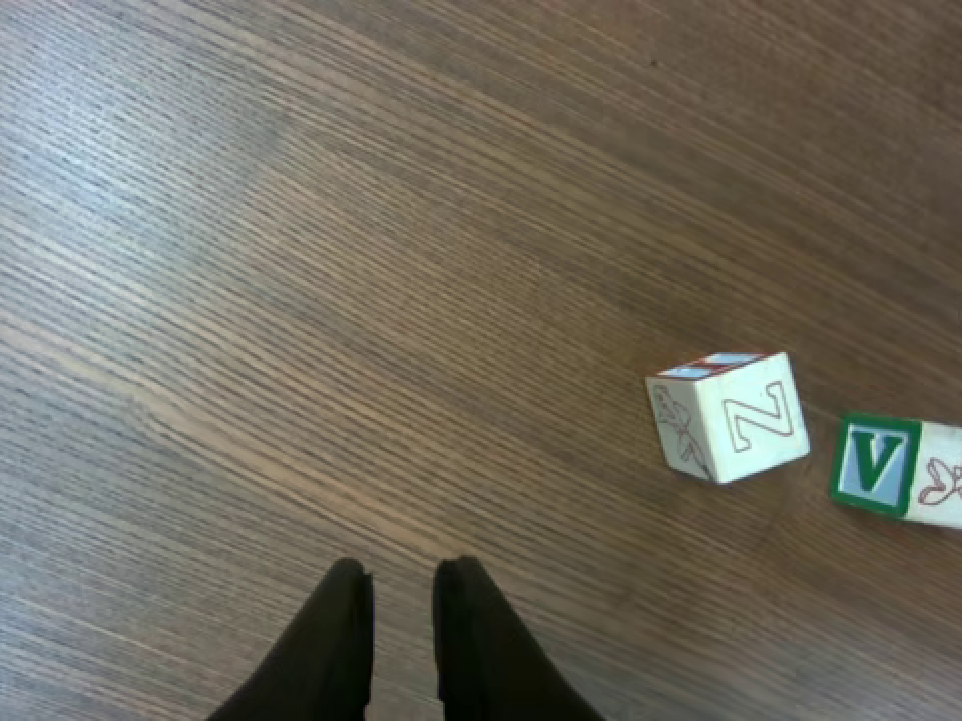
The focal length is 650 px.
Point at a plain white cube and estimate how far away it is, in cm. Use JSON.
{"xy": [724, 399], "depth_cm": 18.0}
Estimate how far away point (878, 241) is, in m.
0.219
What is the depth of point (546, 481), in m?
0.205
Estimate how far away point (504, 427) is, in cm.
20.3
